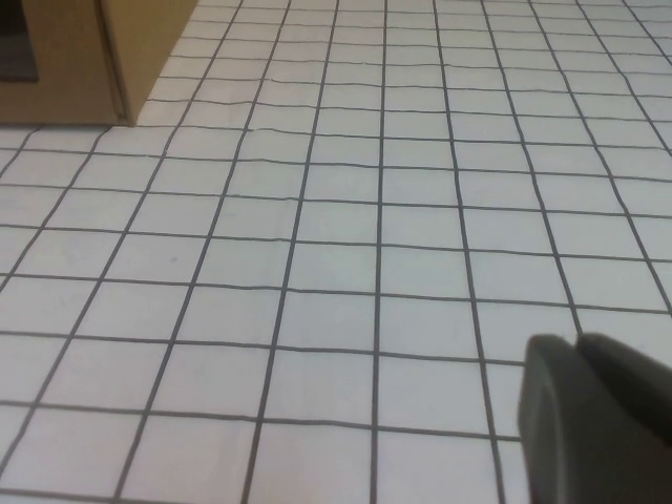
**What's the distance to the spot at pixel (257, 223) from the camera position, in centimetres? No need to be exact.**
36 centimetres

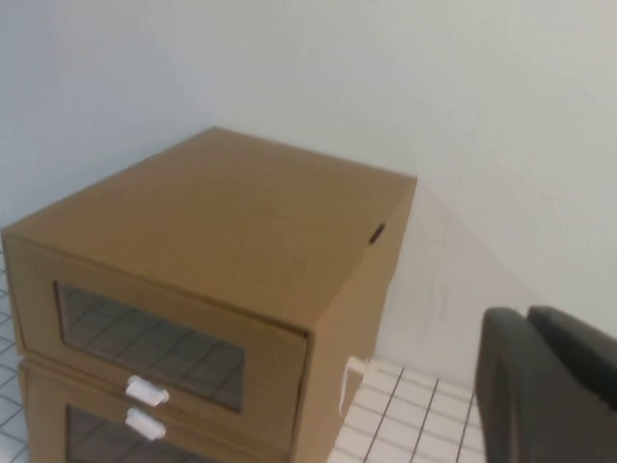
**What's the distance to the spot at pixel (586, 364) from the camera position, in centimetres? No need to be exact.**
9 centimetres

